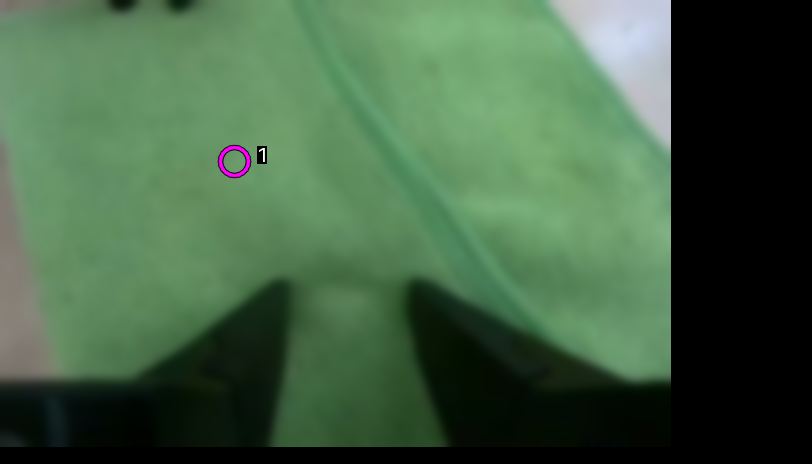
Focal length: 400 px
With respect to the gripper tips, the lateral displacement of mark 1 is 1.5 in left.
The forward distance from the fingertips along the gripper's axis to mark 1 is 1.1 in.
